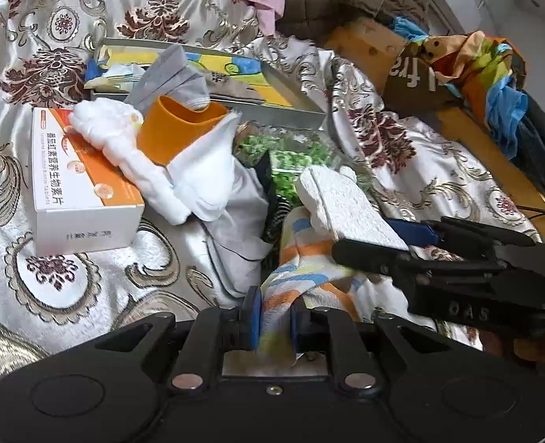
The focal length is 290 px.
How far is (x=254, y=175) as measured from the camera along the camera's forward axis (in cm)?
25.8

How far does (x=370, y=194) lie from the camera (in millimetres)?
374

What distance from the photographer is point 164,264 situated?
19.5cm

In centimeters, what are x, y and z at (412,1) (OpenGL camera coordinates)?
(48.3, 76.6, -72.4)

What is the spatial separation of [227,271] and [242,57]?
50.2 cm

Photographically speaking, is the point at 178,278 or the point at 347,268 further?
the point at 178,278

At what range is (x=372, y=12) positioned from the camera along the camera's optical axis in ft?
1.990

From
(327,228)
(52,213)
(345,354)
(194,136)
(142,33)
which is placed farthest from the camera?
(142,33)

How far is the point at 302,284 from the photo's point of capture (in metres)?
0.142

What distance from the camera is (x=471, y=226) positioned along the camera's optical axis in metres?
0.192

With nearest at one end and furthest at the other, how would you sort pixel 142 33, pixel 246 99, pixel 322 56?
pixel 246 99 < pixel 142 33 < pixel 322 56

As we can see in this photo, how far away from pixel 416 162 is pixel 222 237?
369mm

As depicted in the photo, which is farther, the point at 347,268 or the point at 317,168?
the point at 317,168

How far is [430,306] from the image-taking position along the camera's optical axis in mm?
116

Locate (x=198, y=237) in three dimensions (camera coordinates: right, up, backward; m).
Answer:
(-0.061, -0.013, -0.238)

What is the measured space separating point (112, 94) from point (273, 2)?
0.656 m

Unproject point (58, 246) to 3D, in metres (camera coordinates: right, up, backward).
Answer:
(-0.134, -0.015, -0.148)

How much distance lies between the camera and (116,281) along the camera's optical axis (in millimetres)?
162

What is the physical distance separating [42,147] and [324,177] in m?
0.210

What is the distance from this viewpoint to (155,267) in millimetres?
189

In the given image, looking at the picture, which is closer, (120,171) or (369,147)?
(120,171)

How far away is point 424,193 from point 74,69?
54.6 cm

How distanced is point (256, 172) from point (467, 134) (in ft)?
1.698
